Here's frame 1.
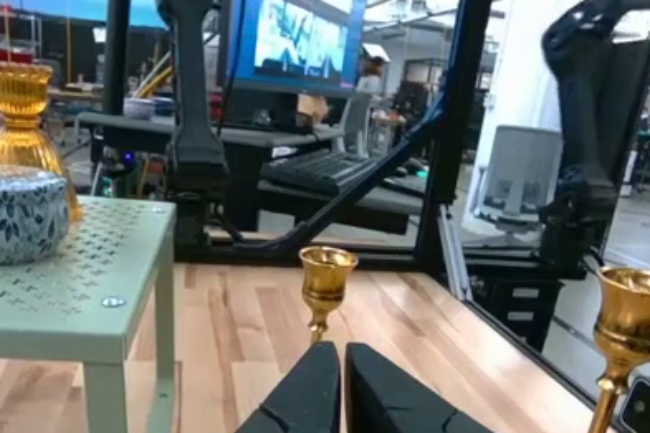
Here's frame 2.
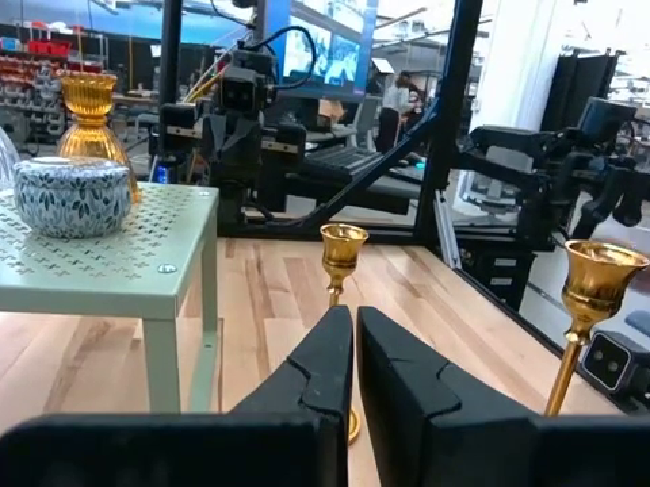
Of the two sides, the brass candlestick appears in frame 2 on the right.
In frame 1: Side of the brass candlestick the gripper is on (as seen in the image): left
